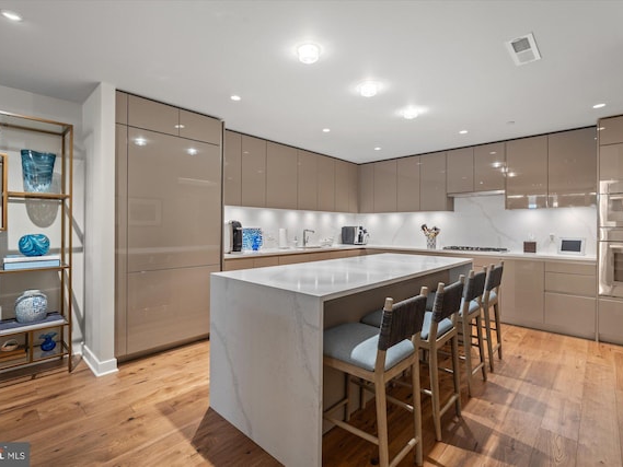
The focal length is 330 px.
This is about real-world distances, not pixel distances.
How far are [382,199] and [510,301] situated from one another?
2498 millimetres

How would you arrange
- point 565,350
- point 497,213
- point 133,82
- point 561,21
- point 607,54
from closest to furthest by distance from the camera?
point 561,21, point 607,54, point 133,82, point 565,350, point 497,213

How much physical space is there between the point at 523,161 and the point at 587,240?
123 cm

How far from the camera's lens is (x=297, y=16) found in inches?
73.6

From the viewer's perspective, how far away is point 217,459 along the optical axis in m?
1.76

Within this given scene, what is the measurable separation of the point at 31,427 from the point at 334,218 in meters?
4.92

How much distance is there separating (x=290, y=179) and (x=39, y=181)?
2917mm

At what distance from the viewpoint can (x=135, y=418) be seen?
2117 millimetres

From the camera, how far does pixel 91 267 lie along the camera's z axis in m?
2.90

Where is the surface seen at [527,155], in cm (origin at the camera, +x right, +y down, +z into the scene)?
(277, -100, 429)

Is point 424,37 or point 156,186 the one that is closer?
point 424,37

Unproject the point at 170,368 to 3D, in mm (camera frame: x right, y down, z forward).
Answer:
(-1259, 1196, 2886)

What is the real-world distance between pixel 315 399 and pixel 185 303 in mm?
2216

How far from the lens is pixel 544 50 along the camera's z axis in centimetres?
222

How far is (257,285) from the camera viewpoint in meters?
1.85

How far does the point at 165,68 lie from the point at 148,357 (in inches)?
102

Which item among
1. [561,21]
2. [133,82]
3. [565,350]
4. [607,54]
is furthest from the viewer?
[565,350]

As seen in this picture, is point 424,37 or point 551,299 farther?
point 551,299

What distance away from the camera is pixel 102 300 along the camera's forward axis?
9.03 feet

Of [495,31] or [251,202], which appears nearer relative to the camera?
[495,31]

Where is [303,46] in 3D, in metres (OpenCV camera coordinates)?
(-0.05, -1.23, 2.15)

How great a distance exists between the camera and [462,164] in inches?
191

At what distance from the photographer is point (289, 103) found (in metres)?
3.17
